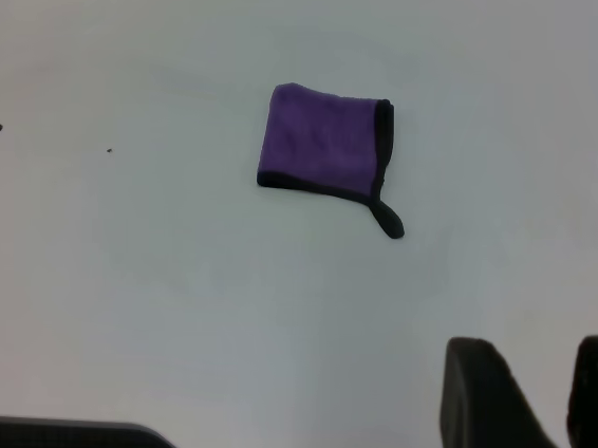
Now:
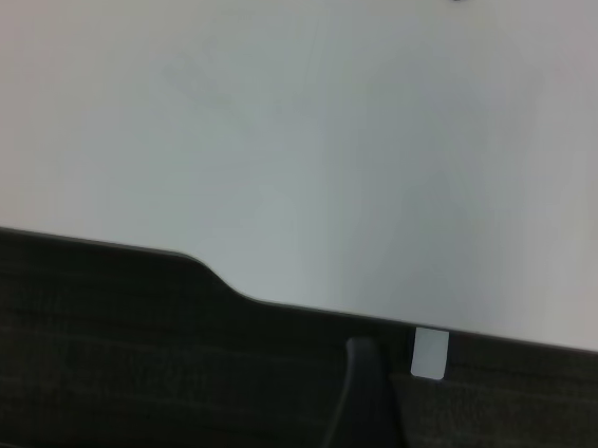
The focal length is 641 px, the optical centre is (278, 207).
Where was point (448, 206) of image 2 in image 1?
[387, 352]
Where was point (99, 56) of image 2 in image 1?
[58, 243]
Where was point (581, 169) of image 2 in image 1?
[500, 310]
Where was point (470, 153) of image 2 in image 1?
[400, 303]
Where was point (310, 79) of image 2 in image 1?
[251, 248]
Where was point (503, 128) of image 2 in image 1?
[426, 278]
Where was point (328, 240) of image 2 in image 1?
[278, 394]
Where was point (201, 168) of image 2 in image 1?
[154, 336]
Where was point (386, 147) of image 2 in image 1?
[324, 302]
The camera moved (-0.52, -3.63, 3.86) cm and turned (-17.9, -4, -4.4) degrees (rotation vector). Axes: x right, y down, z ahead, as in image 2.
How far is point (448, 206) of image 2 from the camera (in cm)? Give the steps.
Same point in image 1: (387, 352)
Lens distortion: small
Corrected for the turn = (387, 352) rotated by (17.9, 4, 4.4) degrees = (427, 159)
Shift in y = 159 - 206 = -47 px
Pixels from centre = 159 - 207 = -48 px
Depth = (focal length * move down - pixels from centre * move ahead) / shift = (641 * (-3.63) - (-48) * 3.86) / (-47) = (-2326.83 - (-185.28)) / (-47) = -2141.55 / (-47) = 45.6 cm
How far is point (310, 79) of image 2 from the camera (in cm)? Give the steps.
Same point in image 1: (251, 248)
Lens distortion: small
Corrected for the turn = (251, 248) rotated by (17.9, 4, 4.4) degrees = (301, 44)
Shift in y = 44 - 79 = -35 px
Pixels from centre = 44 - 207 = -163 px
Depth = (focal length * move down - pixels from centre * move ahead) / shift = (641 * (-3.63) - (-163) * 3.86) / (-35) = (-2326.83 - (-629.18)) / (-35) = -1697.65 / (-35) = 48.5 cm
